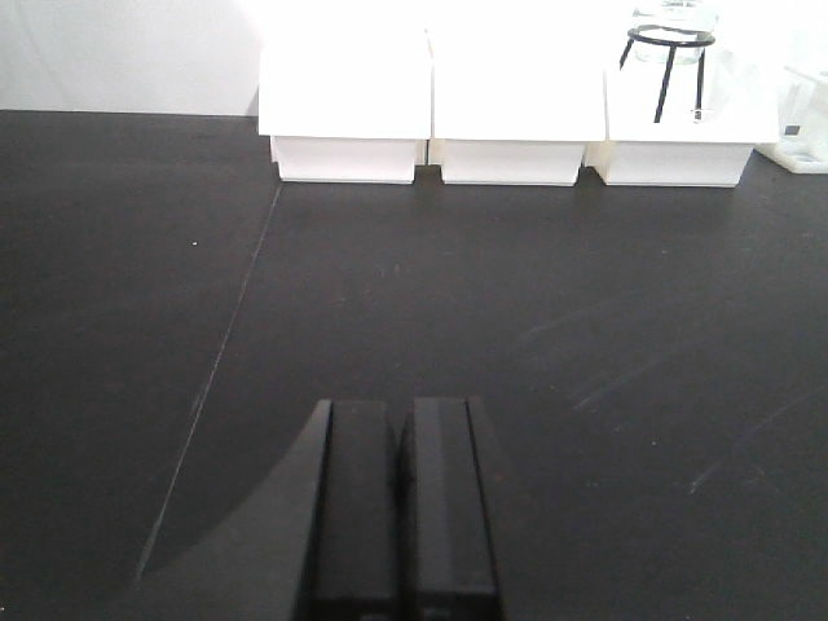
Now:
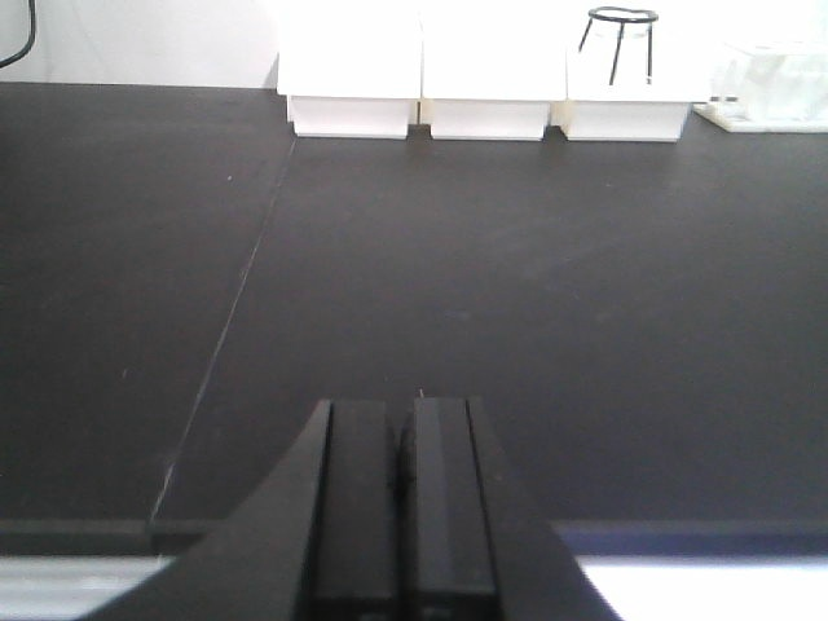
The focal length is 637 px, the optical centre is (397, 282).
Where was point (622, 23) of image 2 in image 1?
[671, 47]
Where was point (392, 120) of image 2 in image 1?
[396, 162]
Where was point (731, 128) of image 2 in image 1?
[796, 169]
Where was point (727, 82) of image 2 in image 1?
[787, 110]
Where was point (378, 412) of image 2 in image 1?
on the gripper
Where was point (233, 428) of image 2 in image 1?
out of view
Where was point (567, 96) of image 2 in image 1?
[607, 137]
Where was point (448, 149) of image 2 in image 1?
[462, 196]
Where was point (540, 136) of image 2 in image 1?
[572, 181]
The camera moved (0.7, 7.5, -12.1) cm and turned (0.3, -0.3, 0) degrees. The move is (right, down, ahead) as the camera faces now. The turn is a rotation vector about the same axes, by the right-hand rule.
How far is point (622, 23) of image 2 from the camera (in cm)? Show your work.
In image 1: (671, 47)
Lens distortion: small
With the camera's turn undone = (671, 47) rotated by (-0.3, 0.3, 0) degrees = (674, 50)
Parallax in x = 674 - 622 = 52 px
Pixels from centre = 674 - 397 = 277 px
Depth = (focal length · move right - pixels from centre · move ahead) / parallax = (637 · 0.7 - 277 · (-12.1)) / 52 = (445.9 - (-3351.7)) / 52 = 3797.6 / 52 = 73.0 cm
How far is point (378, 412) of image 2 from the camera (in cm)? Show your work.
In image 1: it moves with the camera, so can't triangulate
Depth ≈ 10.9 cm
